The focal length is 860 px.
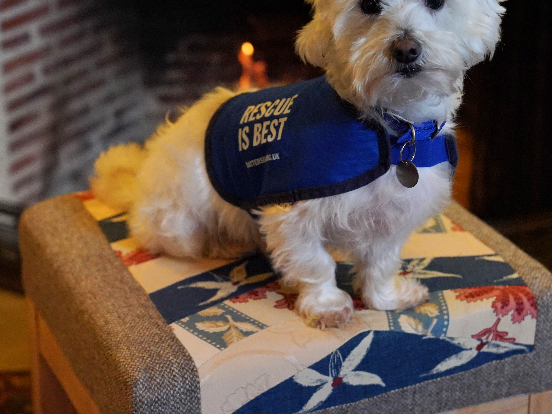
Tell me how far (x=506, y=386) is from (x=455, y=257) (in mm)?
166

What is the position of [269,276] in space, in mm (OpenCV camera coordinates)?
(-7, 83, 1043)

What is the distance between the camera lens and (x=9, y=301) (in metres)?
1.99

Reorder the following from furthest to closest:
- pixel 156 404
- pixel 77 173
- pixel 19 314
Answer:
pixel 77 173 → pixel 19 314 → pixel 156 404

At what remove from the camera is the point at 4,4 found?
78.2 inches

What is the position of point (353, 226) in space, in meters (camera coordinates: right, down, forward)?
(0.09, 0.02, 0.95)

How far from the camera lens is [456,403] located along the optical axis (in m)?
0.95

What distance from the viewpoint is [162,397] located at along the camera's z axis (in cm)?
83

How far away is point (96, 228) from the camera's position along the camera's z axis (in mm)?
1164

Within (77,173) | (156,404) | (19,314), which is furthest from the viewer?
(77,173)

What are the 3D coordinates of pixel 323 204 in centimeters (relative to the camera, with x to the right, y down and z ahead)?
(5, 0, 92)

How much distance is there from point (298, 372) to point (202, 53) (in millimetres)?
1467

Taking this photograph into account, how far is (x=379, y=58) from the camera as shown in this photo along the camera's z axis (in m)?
0.83

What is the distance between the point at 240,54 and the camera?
7.02 feet

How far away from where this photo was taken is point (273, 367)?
2.84 ft

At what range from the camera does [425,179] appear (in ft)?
3.07

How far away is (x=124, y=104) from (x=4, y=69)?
15.1 inches

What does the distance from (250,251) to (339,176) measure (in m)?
0.25

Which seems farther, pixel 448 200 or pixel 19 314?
pixel 19 314

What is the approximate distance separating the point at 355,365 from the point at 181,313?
196 mm

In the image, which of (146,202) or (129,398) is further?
(146,202)

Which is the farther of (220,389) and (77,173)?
(77,173)

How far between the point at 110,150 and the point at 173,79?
1036 mm
